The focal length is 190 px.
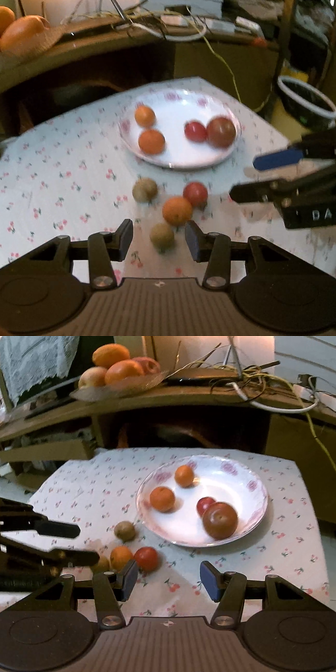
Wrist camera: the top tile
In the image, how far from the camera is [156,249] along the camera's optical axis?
0.610 ft

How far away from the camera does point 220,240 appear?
0.092 metres

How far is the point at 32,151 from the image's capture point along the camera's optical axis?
0.880 feet

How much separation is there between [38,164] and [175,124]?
22.9 centimetres

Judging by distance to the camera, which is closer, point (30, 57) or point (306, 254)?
point (306, 254)

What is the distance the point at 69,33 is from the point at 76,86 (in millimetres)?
137

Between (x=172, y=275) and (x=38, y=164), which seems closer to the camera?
(x=172, y=275)

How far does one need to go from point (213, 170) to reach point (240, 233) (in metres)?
0.093

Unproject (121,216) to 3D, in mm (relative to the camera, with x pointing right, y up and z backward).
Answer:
(-53, -54, -209)

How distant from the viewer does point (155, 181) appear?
0.790 ft

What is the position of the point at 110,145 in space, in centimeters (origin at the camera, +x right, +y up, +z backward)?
(-8.7, 3.4, -28.1)

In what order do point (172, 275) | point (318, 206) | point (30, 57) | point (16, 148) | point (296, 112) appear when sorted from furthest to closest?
point (296, 112), point (16, 148), point (30, 57), point (172, 275), point (318, 206)

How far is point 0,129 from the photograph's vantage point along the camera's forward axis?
26.3 cm

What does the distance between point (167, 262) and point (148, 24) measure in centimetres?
47.9

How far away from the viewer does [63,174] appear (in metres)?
0.241

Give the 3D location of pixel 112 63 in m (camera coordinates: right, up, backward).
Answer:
(-0.137, 0.268, -0.424)

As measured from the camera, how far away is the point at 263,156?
7.12 inches

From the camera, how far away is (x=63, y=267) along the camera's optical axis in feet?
0.192

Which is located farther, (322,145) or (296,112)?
(296,112)

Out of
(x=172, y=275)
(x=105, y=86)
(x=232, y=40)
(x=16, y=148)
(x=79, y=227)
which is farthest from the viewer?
(x=232, y=40)

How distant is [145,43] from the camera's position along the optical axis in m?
0.326

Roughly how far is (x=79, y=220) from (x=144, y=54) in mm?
459

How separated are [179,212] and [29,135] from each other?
312mm
